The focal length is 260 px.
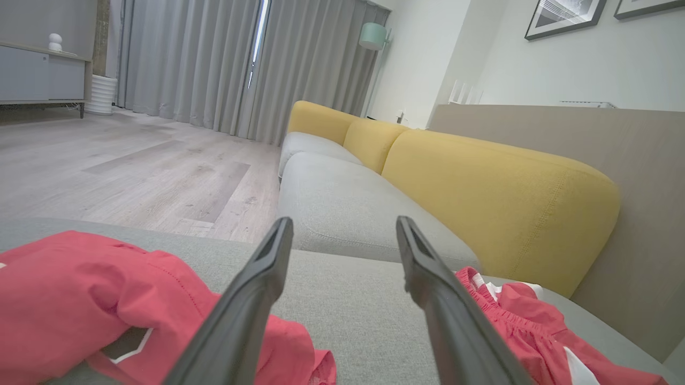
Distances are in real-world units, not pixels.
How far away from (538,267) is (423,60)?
198.4 cm

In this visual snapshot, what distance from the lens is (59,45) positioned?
1.906 m

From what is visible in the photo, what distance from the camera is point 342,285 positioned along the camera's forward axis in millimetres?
360

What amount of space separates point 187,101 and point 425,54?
2815mm

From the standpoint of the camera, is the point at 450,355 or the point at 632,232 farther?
the point at 632,232

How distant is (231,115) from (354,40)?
6.058ft

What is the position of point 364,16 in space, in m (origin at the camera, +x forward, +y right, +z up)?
(3.257, 0.289, 2.386)

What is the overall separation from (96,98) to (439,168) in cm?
309.0

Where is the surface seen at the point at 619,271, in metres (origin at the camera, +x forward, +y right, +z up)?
(0.715, 0.804, -0.194)

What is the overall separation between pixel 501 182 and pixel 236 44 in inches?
134.95

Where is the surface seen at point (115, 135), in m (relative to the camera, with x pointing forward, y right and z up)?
(1.976, -1.767, 0.544)

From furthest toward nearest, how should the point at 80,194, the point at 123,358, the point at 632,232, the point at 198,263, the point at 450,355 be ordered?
the point at 80,194
the point at 632,232
the point at 198,263
the point at 123,358
the point at 450,355

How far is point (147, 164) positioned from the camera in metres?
1.599

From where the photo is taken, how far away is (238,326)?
6.6cm

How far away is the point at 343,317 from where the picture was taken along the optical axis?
0.296m

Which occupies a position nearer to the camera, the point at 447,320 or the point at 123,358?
the point at 447,320

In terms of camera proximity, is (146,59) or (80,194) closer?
(80,194)

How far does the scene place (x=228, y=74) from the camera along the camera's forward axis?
10.421 ft

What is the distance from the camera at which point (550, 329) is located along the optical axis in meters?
0.323

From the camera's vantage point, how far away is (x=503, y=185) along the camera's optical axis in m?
0.803

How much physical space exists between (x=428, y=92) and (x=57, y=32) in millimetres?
3082

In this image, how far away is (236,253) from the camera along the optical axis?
371 millimetres

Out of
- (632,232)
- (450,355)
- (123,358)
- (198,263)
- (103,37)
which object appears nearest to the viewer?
(450,355)
